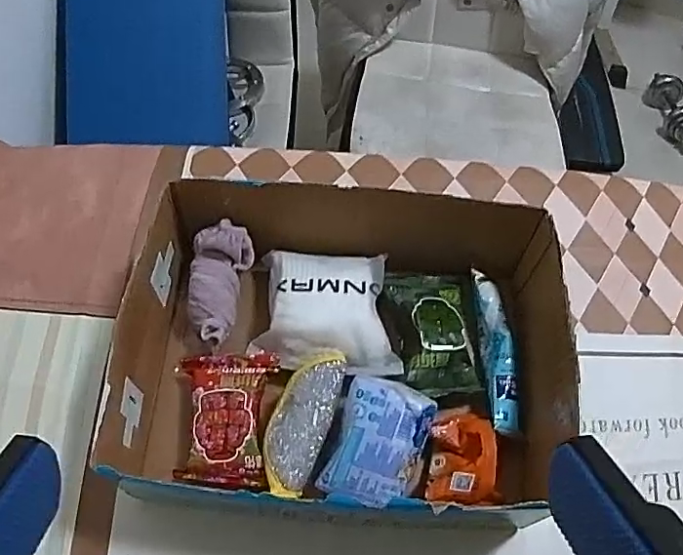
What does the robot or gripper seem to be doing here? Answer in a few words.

Packing or picking items from a box

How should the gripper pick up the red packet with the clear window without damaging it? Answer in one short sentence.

Grip it gently across its sides and lift slowly so the packaging doesn't tear or the contents get crushed.

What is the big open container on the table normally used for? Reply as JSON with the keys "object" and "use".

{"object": "cardboard box", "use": "storing or carrying things"}

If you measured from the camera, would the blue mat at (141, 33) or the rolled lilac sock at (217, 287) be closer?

rolled lilac sock

